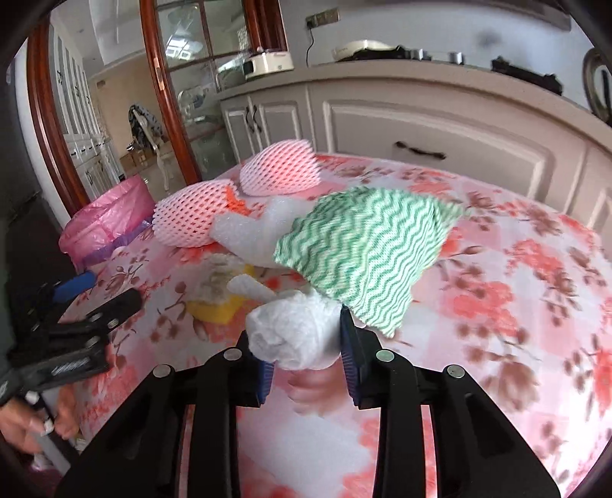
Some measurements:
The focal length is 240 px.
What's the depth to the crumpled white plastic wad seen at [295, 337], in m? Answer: Around 0.088 m
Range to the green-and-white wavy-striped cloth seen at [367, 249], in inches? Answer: Around 4.7 in
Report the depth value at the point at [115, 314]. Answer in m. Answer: Around 0.115 m
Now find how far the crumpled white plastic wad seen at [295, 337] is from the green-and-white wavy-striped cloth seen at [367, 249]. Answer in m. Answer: Around 0.059 m
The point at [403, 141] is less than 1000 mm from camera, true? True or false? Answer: True
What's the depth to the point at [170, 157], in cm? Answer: Around 217.1 cm
